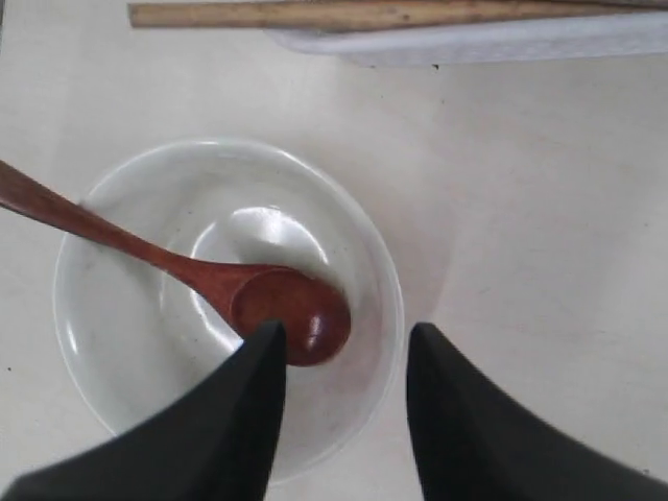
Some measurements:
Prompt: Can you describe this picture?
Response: Seen from above, a reddish-brown spoon rests in a white bowl on a light surface, with wooden sticks across the top and dark gripper fingers reaching in from the bottom.

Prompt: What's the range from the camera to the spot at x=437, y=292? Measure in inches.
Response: 8.8 in

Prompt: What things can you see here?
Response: A bowl, a spoon, a pair of chopsticks, a white object partly under them, and two dark gripper fingers, all over a pale surface.

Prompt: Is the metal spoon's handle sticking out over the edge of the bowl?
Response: The spoon's handle does stick out over the edge, but it looks like wood, not metal.

